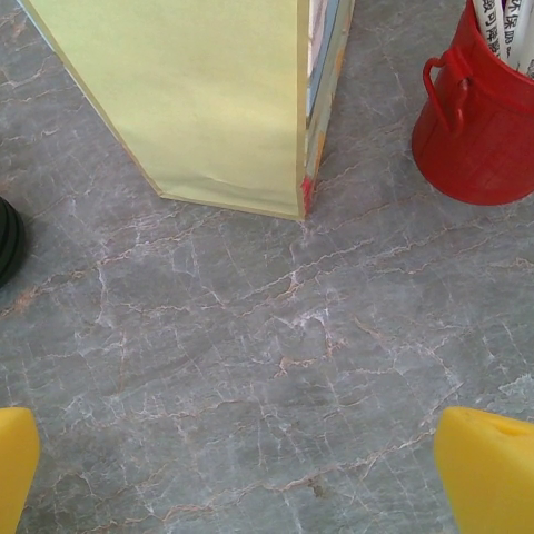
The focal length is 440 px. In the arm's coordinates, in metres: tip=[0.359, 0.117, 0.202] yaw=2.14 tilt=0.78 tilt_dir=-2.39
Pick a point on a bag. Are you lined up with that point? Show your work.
Bag: pixel (207, 100)
Where the gripper would land if lowered vertically: (287, 411)
Gap right in the picture ~ -0.022 m
Gap up in the picture ~ 0.132 m
Picture right, in the arm's axes = (cos(yaw), sin(yaw)) = (cos(2.14), sin(2.14)) = (-0.539, 0.842)
Picture up, in the arm's axes = (-sin(yaw), cos(yaw)) = (-0.842, -0.539)
Move = gap right * picture right + gap up * picture up = -0.022 * (-0.539, 0.842) + 0.132 * (-0.842, -0.539) = (-0.099, -0.090) m
New position = tip + move = (0.359, 0.117) + (-0.099, -0.090) = (0.260, 0.027) m
Distance to move = sqrt((-0.099)**2 + (-0.090)**2) = 0.134 m
Lined up (within 0.02 m)? 0.134 >= 0.02, so no
